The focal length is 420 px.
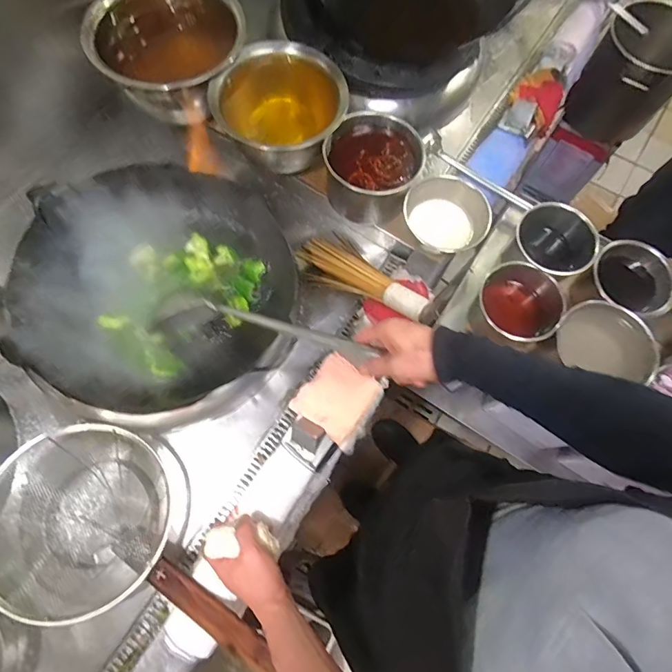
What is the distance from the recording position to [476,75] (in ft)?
3.42

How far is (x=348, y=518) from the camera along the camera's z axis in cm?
142.6

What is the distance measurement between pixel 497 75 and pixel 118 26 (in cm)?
90.5

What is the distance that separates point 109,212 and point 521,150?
34.57 inches

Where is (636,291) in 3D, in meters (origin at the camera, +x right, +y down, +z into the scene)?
(0.607, -0.090, 0.846)

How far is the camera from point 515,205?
90.8cm

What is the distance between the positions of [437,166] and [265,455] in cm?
75.5

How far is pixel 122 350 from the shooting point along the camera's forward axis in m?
0.72

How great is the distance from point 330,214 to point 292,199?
9.2 cm

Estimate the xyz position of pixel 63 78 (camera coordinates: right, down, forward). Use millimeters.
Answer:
(-601, -567, 923)

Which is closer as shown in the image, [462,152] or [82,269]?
[82,269]

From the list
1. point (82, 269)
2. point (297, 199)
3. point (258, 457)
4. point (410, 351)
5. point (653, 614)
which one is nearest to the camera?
point (653, 614)

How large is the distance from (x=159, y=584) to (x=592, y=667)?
25.20 inches

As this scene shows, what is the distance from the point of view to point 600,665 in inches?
8.76

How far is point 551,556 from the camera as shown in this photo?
0.30m

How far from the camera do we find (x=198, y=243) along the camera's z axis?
794mm

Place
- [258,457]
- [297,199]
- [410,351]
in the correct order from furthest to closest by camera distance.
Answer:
[297,199] → [258,457] → [410,351]

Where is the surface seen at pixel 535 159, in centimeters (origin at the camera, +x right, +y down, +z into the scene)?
(81.3, -72.0, 171.3)

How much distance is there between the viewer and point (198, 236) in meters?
0.80

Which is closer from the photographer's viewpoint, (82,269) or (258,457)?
(82,269)

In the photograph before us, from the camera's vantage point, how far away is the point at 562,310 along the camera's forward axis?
81.5 cm

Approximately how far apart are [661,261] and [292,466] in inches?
31.19

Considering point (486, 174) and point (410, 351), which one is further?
point (486, 174)
